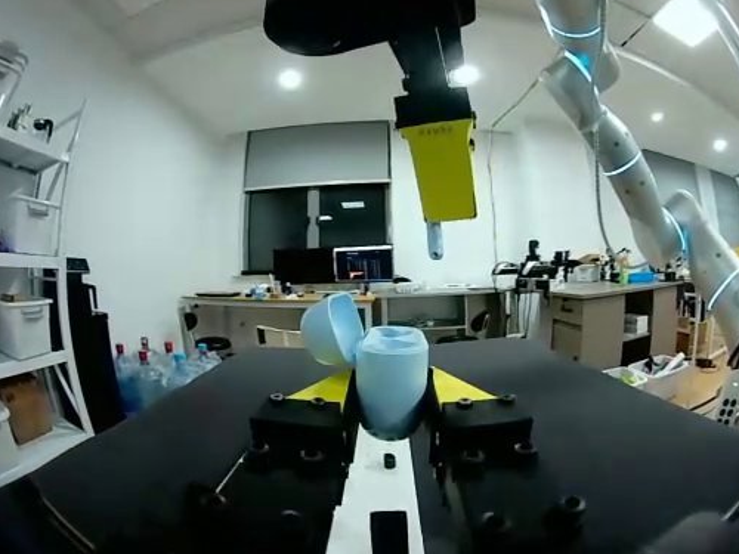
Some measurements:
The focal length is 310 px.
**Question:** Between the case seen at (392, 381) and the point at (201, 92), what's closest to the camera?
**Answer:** case seen at (392, 381)

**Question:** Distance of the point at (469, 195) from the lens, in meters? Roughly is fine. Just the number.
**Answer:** 0.1

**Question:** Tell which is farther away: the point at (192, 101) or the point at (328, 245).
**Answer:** point at (328, 245)

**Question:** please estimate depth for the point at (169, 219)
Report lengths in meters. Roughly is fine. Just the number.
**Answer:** 2.2

